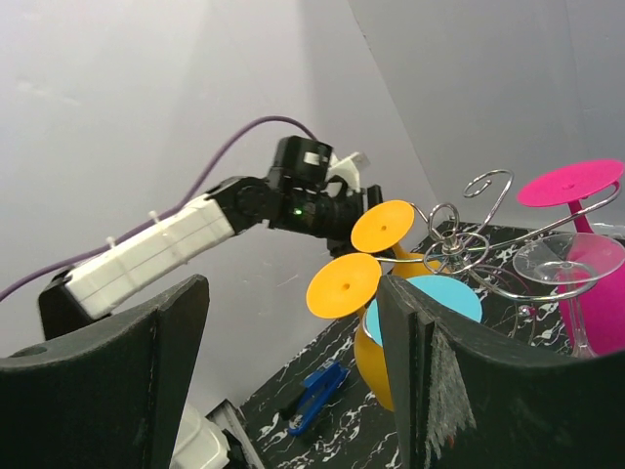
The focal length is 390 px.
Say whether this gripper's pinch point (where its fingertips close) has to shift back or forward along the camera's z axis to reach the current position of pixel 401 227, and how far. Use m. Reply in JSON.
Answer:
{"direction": "forward", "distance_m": 0.243}

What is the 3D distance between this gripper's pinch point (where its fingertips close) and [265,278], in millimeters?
718

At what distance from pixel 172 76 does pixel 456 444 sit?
31.10 inches

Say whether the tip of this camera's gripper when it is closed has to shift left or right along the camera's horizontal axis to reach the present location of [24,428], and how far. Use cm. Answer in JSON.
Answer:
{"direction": "left", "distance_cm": 3.4}

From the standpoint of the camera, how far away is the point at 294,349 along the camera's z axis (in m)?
0.89

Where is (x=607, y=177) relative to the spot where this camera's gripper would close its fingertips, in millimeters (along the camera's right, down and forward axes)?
(228, -62, 134)

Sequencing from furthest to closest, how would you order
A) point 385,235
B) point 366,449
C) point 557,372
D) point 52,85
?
point 52,85 > point 366,449 > point 385,235 > point 557,372

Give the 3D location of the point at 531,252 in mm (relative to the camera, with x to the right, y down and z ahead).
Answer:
(147, 10, 257)

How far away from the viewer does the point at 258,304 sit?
2.813ft

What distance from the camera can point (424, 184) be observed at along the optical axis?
102.9 cm

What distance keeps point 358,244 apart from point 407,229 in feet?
0.19

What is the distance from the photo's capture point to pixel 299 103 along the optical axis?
33.09 inches

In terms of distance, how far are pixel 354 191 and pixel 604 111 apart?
0.44 metres

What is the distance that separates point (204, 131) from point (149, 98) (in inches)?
4.44

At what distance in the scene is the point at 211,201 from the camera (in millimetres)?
435

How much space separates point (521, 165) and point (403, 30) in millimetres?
377

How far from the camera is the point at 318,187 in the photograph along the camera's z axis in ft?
1.65

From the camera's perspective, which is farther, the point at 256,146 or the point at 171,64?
the point at 256,146

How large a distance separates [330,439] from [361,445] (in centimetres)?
6.3

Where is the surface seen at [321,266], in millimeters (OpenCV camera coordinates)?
(20, 67, 917)

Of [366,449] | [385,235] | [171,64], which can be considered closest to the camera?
[385,235]

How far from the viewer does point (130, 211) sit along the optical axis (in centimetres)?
72.0

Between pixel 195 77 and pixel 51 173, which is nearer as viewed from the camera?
pixel 51 173

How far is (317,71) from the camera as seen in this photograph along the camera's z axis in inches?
33.51

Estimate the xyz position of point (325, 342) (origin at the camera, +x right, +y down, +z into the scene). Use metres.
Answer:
(0.028, 0.232, 0.857)

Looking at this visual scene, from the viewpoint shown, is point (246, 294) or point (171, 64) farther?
point (246, 294)

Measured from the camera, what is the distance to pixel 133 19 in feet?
2.23
